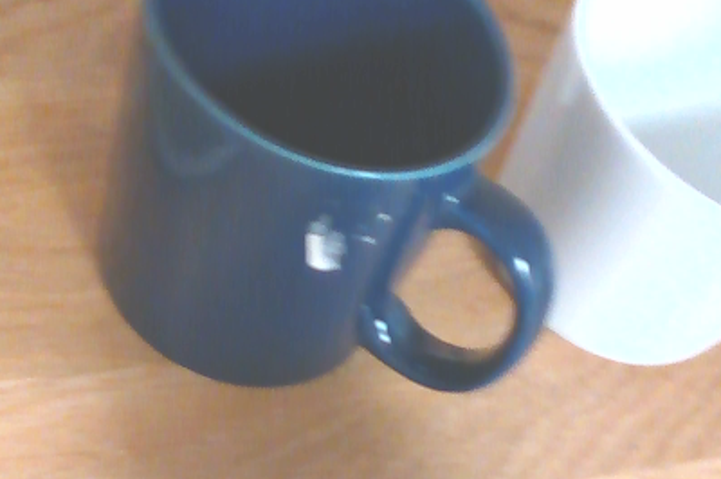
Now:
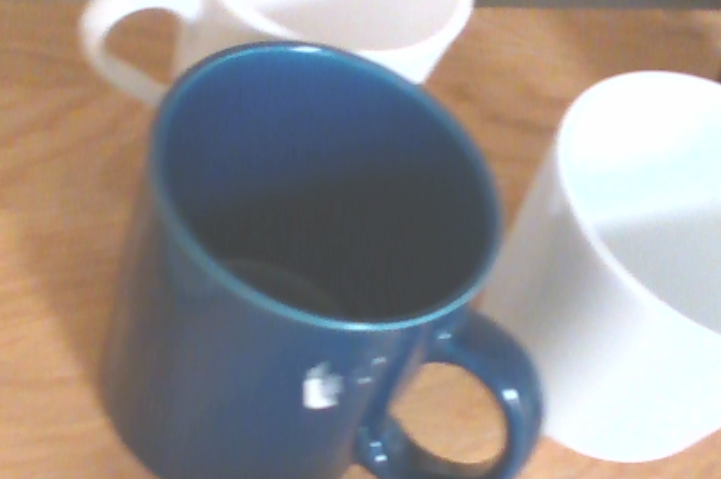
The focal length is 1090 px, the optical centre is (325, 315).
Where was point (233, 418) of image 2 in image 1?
[238, 278]
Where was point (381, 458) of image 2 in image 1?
[385, 338]
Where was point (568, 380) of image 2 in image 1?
[582, 267]
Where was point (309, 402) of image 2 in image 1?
[310, 261]
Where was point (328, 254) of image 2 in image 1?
[340, 132]
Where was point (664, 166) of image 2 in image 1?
[687, 63]
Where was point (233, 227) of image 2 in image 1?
[241, 98]
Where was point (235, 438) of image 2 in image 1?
[239, 302]
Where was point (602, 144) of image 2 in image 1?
[626, 34]
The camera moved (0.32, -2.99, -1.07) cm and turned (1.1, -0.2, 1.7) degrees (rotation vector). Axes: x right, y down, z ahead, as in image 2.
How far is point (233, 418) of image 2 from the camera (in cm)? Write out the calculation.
Same point in image 1: (238, 278)
Lens distortion: small
Corrected for the turn = (238, 278) rotated by (-1.1, 0.2, -1.7) degrees = (241, 301)
Shift in y = 301 - 418 = -117 px
Pixels from centre = 301 - 315 = -14 px
Depth = (focal length * move down - pixels from centre * move ahead) / shift = (1090 * (-2.99) - (-14) * (-1.07)) / (-117) = (-3259.1 - 14.98) / (-117) = -3274.08 / (-117) = 28.0 cm
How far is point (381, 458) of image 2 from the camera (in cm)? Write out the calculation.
Same point in image 1: (385, 338)
Lens distortion: small
Corrected for the turn = (385, 338) rotated by (-1.1, 0.2, -1.7) degrees = (390, 357)
Shift in y = 357 - 458 = -101 px
Pixels from centre = 357 - 315 = 42 px
Depth = (focal length * move down - pixels from centre * move ahead) / shift = (1090 * (-2.99) - 42 * (-1.07)) / (-101) = (-3259.1 - (-44.94)) / (-101) = -3214.16 / (-101) = 31.8 cm
